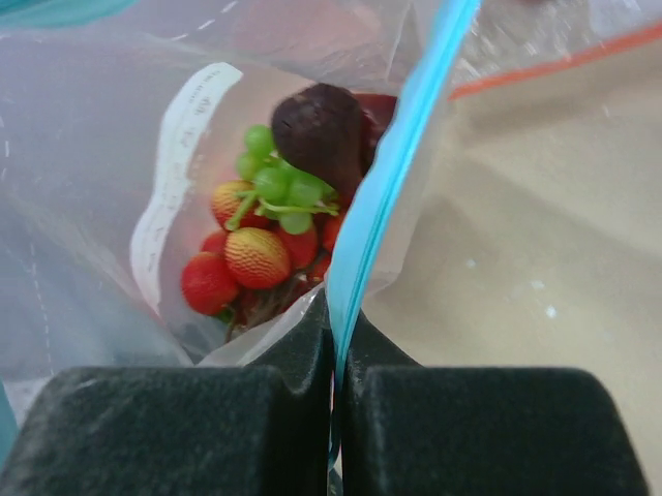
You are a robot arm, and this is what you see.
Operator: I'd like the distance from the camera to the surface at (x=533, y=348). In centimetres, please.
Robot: Close to 29.7cm.
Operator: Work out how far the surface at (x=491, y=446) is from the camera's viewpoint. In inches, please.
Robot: Close to 1.2in.
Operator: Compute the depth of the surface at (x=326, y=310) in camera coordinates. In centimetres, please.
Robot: The surface at (x=326, y=310) sits about 11.8cm away.
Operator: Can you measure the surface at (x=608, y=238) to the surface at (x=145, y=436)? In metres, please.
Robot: Looks like 0.326m.
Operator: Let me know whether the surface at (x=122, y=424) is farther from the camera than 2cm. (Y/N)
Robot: Y
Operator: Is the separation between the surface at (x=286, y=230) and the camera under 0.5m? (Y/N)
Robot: Y
